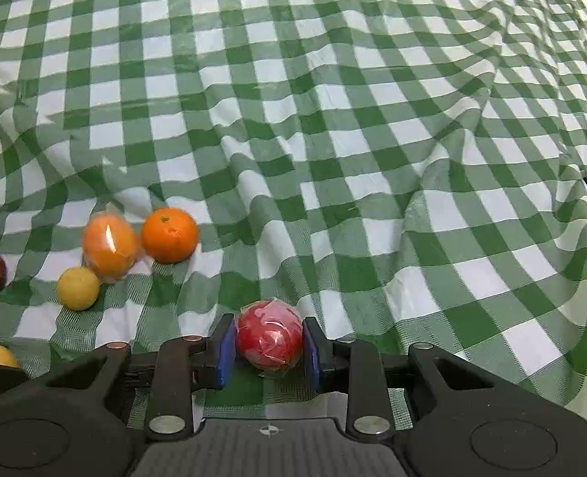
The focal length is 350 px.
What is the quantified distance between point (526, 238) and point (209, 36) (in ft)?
1.241

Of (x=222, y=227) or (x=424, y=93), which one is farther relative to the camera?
(x=424, y=93)

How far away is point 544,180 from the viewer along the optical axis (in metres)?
0.265

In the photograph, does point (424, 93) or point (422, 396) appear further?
point (424, 93)

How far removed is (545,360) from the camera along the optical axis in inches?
5.79

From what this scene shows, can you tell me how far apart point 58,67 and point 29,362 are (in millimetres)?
317

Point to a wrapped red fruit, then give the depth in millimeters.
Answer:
(270, 334), 126 millimeters

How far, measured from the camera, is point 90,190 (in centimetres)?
24.0

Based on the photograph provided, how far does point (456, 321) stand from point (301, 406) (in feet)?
0.323

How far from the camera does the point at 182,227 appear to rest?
206mm

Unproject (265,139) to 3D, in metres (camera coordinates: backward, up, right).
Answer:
(-0.305, 0.089, -0.025)

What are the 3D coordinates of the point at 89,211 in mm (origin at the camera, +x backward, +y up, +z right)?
(-238, 22, -159)

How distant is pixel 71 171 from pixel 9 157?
109mm

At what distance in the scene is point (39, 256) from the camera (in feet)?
0.666

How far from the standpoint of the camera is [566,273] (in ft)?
0.654

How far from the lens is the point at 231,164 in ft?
0.915

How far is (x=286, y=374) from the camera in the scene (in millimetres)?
148

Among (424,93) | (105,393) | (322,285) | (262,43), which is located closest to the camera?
(105,393)
